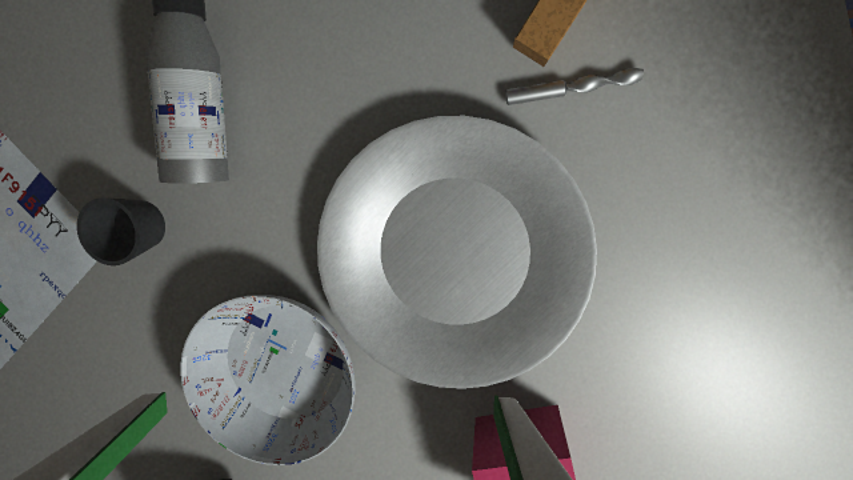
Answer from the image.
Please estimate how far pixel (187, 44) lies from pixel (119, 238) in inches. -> about 6 inches
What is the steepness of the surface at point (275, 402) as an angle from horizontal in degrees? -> about 0 degrees
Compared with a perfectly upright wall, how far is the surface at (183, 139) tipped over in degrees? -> about 69 degrees
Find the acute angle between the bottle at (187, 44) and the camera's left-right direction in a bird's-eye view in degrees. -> about 90 degrees
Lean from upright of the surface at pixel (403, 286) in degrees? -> about 90 degrees
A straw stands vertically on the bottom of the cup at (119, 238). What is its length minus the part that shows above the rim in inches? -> about 1 inch
